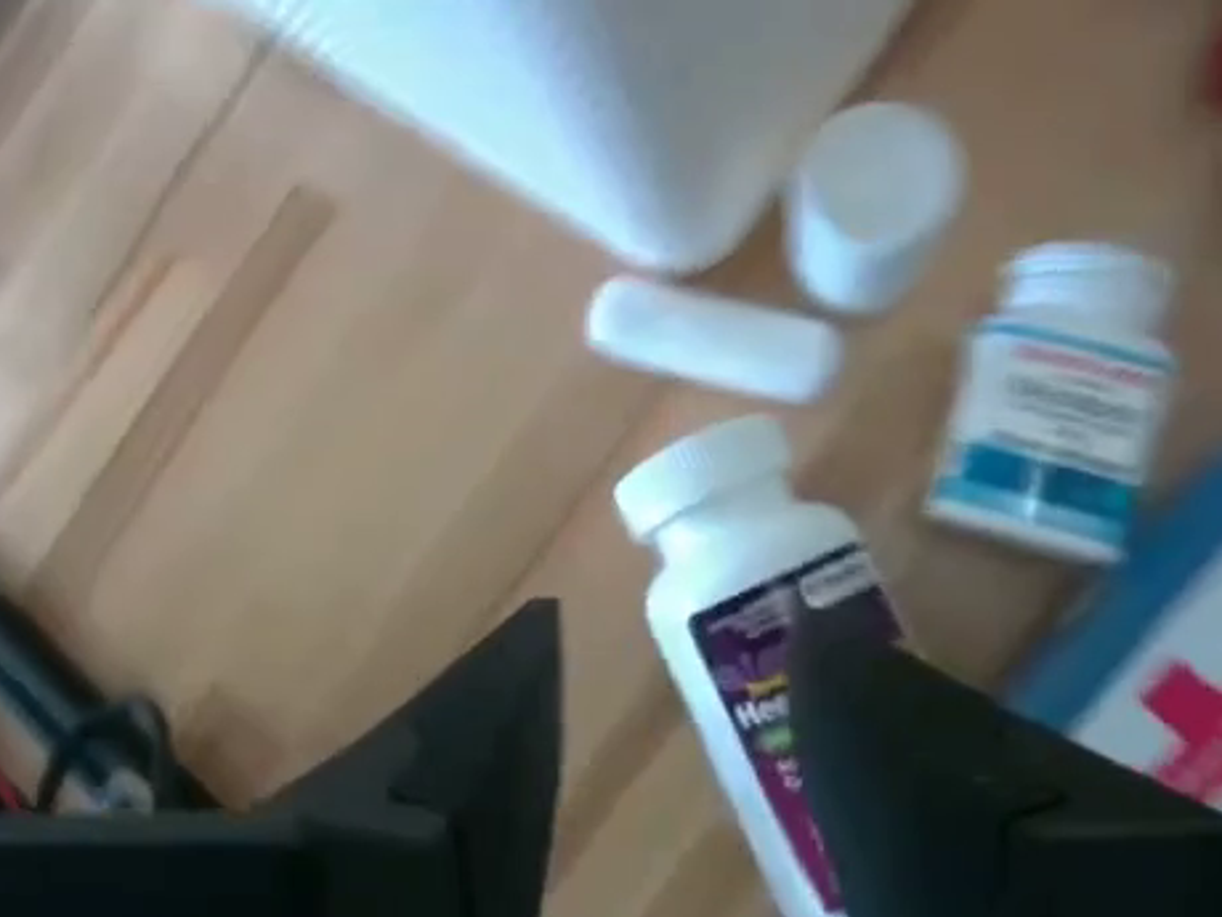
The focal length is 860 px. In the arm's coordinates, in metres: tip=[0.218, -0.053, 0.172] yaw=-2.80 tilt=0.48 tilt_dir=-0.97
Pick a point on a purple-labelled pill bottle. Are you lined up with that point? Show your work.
Purple-labelled pill bottle: at (763, 663)
Spot straight below the gripper: (697, 613)
Gap right in the image ≈ 0.016 m
Gap up in the image ≈ -0.012 m
Image right, in the arm's axes = (cos(yaw), sin(yaw)) = (cos(-2.80), sin(-2.80)) = (-0.942, -0.335)
Image up, in the arm's axes = (-sin(yaw), cos(yaw)) = (0.335, -0.942)
Move = gap right · image right + gap up · image up = 0.016 · (-0.942, -0.335) + (-0.012) · (0.335, -0.942) = (-0.019, 0.006) m
Goal = tip + move = (0.218, -0.053) + (-0.019, 0.006) = (0.199, -0.047) m
Length of the move = √((-0.019)² + 0.006²) = 0.01992 m
Lined up (within 0.02 m)? 0.01992 < 0.02, so yes
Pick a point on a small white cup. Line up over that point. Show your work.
Small white cup: at (877, 198)
Spot straight below the gripper: (697, 613)
Gap right in the image ≈ 0.046 m
Gap up in the image ≈ 0.103 m
Image right, in the arm's axes = (cos(yaw), sin(yaw)) = (cos(-2.80), sin(-2.80)) = (-0.942, -0.335)
Image up, in the arm's axes = (-sin(yaw), cos(yaw)) = (0.335, -0.942)
Move = gap right · image right + gap up · image up = 0.046 · (-0.942, -0.335) + 0.103 · (0.335, -0.942) = (-0.009, -0.112) m
Goal = tip + move = (0.218, -0.053) + (-0.009, -0.112) = (0.209, -0.165) m
Length of the move = √((-0.009)² + (-0.112)²) = 0.112 m
Lined up before moving (within 0.02 m)? 0.112 ≥ 0.02, so no
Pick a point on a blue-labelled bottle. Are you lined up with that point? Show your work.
Blue-labelled bottle: at (1047, 400)
Spot straight below the gripper: (697, 613)
Gap right in the image ≈ 0.093 m
Gap up in the image ≈ 0.056 m
Image right, in the arm's axes = (cos(yaw), sin(yaw)) = (cos(-2.80), sin(-2.80)) = (-0.942, -0.335)
Image up, in the arm's axes = (-sin(yaw), cos(yaw)) = (0.335, -0.942)
Move = gap right · image right + gap up · image up = 0.093 · (-0.942, -0.335) + 0.056 · (0.335, -0.942) = (-0.069, -0.084) m
Goal = tip + move = (0.218, -0.053) + (-0.069, -0.084) = (0.149, -0.137) m
Length of the move = √((-0.069)² + (-0.084)²) = 0.109 m
Lined up (within 0.02 m)? 0.109 ≥ 0.02, so no
